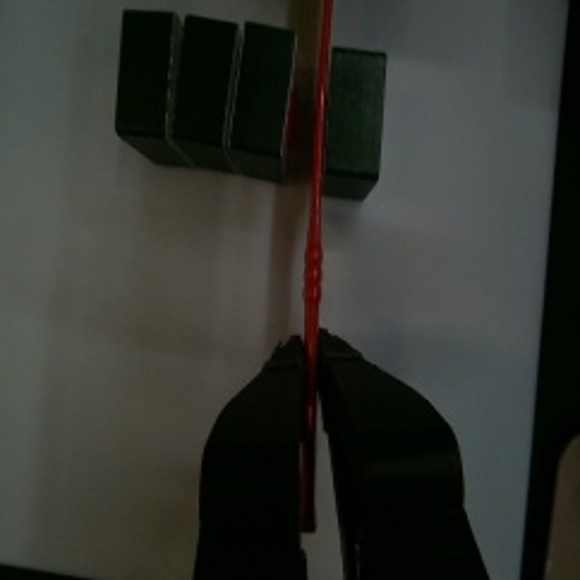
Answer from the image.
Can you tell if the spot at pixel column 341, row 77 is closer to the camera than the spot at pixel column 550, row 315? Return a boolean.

True

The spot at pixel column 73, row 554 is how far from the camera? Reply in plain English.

The camera is 161 mm from the spot at pixel column 73, row 554.

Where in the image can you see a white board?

column 128, row 343

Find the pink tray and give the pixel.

I can't answer that: there isn't a pink tray in the photo.

